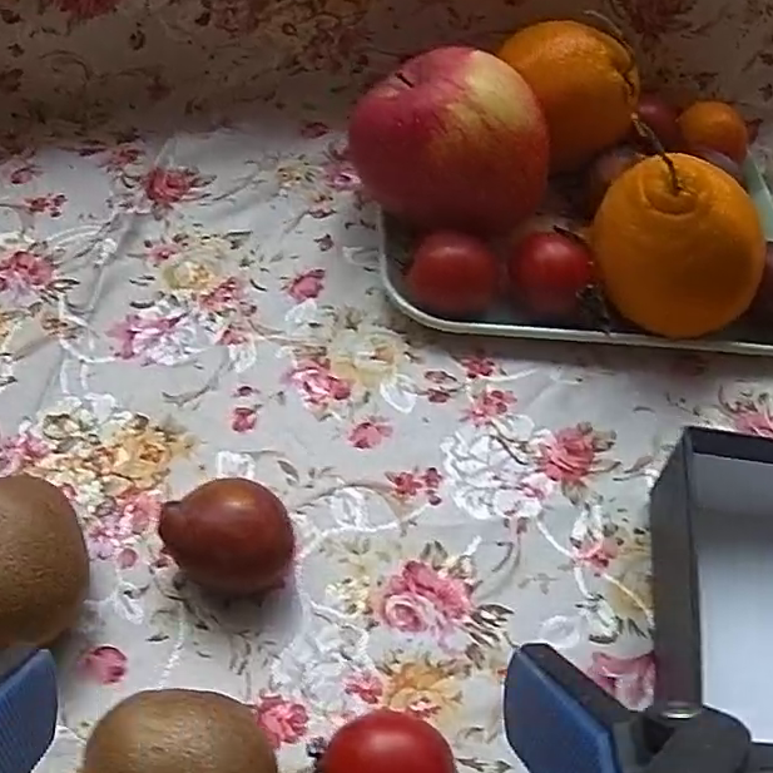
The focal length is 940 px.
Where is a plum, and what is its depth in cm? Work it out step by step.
Pixel: (228, 531)
Edge pixels: (203, 483), (257, 598)
Span in pixels = sqrt((257 - 203)^2 + (598 - 483)^2) = 127 px
Actual span: about 3.8 cm
Depth = focal length * actual span / span in pixels = 940 * 3.8 / 127 = 28.1 cm
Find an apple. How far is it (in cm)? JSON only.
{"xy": [444, 138], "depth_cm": 32.5}
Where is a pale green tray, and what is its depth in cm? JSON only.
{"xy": [589, 332], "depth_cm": 34.3}
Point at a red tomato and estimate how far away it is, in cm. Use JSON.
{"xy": [390, 772], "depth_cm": 23.7}
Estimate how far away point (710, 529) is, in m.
0.301
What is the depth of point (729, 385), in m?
0.345
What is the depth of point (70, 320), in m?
0.357
